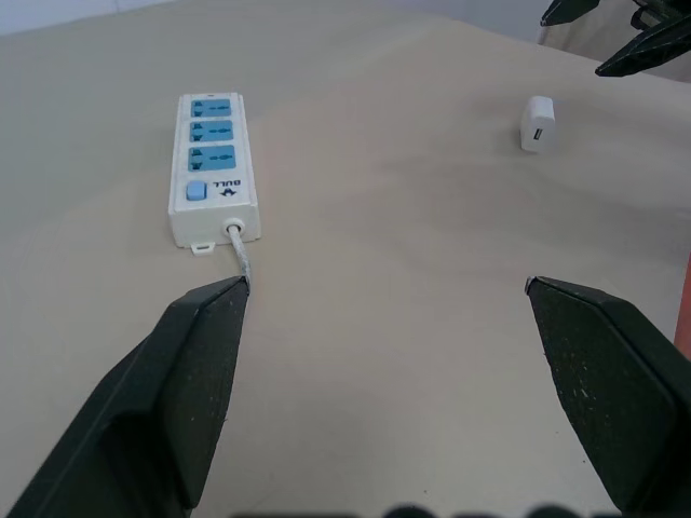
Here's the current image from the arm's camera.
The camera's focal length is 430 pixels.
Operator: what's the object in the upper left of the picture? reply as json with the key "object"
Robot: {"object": "power strip"}
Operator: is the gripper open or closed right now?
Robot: it's open
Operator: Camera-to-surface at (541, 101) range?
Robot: Close to 40.8cm.
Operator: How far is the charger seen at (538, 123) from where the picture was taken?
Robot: I'd say 39.5cm.
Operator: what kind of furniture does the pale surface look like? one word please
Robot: table
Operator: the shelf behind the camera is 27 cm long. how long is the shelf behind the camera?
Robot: the shelf behind the camera is 27 cm long.
